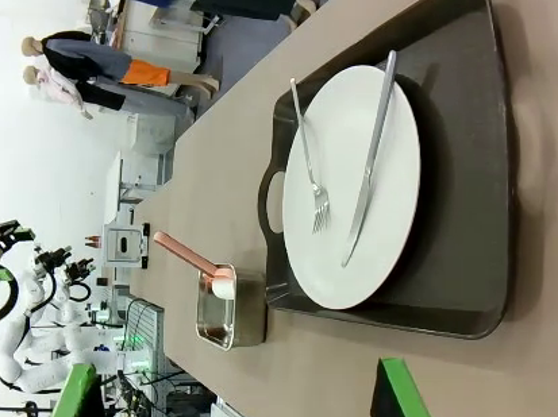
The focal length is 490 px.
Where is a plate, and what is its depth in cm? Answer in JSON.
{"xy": [342, 112], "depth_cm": 52.6}
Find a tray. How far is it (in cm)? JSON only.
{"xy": [446, 288], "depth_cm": 38.6}
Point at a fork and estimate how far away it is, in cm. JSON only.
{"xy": [320, 195], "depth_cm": 56.0}
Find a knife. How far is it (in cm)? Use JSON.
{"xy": [362, 201], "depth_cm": 47.9}
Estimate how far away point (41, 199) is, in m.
5.257
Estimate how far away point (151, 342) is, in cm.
228.6
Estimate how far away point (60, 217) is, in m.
5.348
